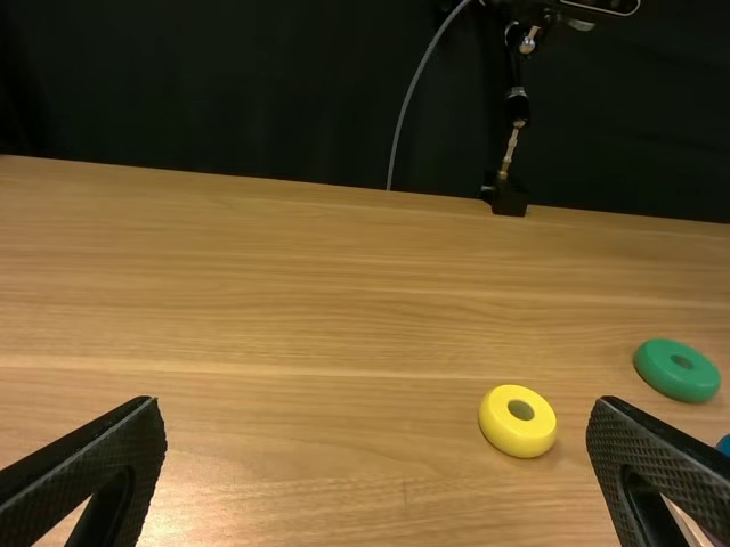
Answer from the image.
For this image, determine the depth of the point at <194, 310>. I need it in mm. Around 349 millimeters
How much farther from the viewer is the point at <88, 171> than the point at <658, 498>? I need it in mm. Around 470 millimeters
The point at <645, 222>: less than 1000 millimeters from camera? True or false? True
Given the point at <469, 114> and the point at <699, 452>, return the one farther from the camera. The point at <469, 114>
